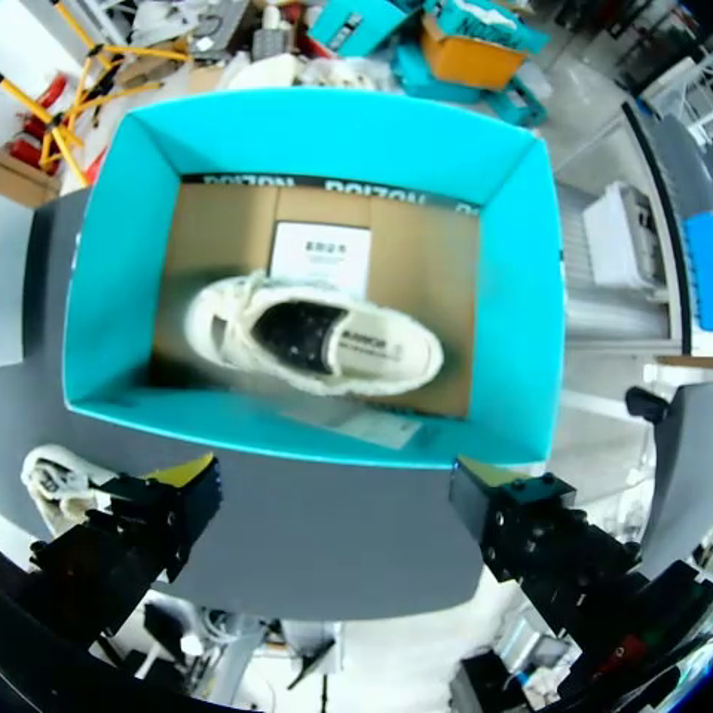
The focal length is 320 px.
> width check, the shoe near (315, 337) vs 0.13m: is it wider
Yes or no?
No
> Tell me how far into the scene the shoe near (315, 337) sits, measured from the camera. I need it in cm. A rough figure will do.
28cm
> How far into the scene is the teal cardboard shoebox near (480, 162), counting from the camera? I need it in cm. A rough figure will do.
25cm
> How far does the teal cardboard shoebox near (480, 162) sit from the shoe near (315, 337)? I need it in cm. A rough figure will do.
24cm
